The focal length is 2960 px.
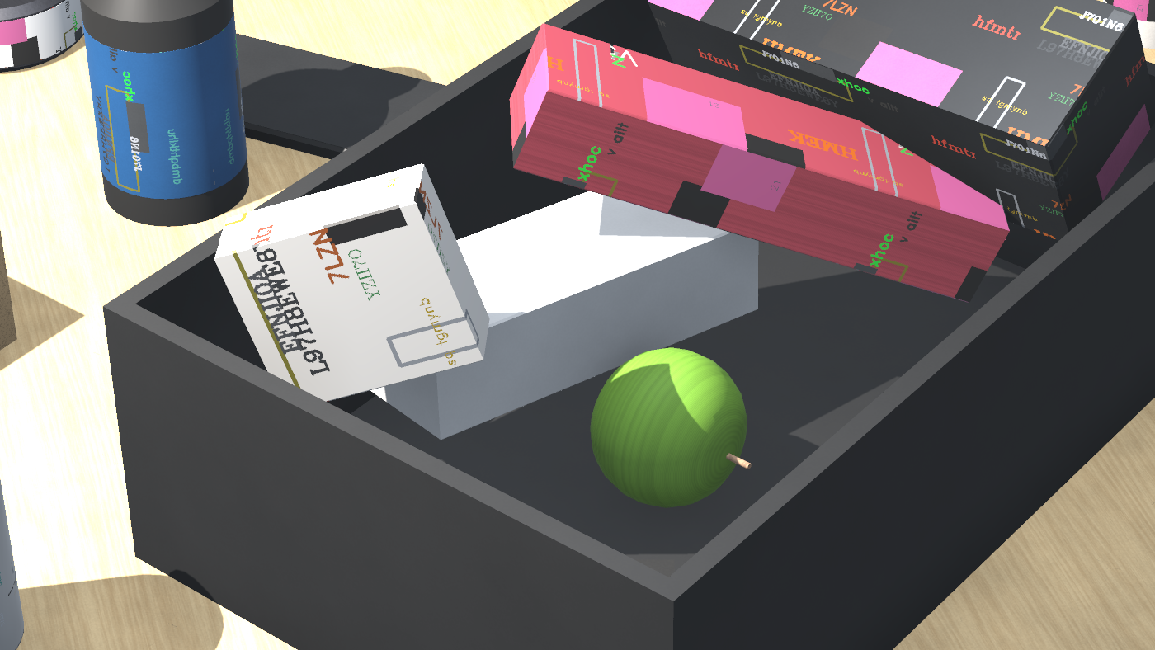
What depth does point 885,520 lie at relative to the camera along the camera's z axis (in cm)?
105.0

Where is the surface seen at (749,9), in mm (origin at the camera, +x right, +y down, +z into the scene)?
(69, -127, 1194)

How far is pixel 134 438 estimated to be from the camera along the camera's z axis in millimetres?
1104

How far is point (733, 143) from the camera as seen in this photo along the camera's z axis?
1.133 meters

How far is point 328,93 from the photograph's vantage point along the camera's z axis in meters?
1.400

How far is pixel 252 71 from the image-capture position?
1417mm

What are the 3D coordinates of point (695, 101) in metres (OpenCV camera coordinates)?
(0.046, -0.087, 1.149)

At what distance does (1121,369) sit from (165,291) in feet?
1.248

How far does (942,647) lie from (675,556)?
110mm

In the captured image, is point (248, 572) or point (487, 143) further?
point (487, 143)

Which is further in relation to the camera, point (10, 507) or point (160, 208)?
point (160, 208)

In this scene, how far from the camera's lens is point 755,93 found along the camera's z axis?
1.172m

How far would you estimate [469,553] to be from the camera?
3.285ft

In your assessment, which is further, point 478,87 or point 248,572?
point 478,87

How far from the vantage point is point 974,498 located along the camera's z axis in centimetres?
110.7

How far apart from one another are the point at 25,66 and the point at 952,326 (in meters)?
0.478

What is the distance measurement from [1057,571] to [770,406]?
5.69 inches
